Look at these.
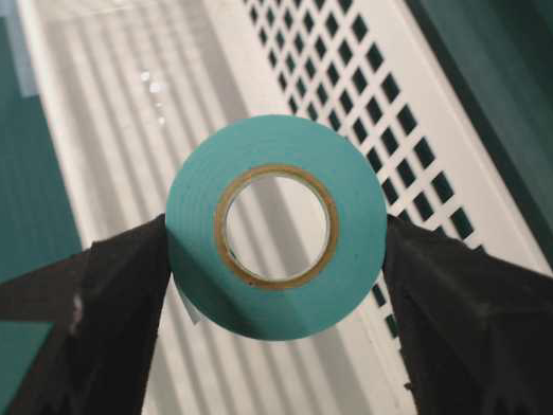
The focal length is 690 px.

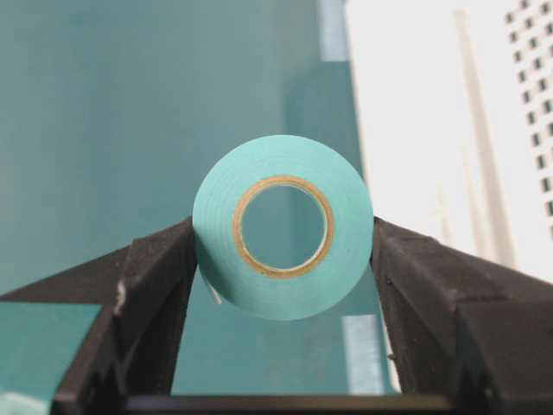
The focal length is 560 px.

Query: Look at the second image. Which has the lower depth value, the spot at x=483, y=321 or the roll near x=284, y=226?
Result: The spot at x=483, y=321.
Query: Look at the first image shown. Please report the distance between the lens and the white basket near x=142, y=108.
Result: Approximately 0.371 m.
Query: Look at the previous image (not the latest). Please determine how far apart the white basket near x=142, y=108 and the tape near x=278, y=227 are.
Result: Approximately 0.099 m.
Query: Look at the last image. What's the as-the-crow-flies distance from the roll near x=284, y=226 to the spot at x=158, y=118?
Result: Approximately 0.104 m.
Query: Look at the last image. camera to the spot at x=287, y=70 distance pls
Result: Approximately 0.378 m.
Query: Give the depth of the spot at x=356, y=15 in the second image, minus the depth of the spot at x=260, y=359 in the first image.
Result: 0.075 m.
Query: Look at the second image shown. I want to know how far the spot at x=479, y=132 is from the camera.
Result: Approximately 0.385 m.
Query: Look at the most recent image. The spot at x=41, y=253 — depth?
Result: Approximately 0.313 m.
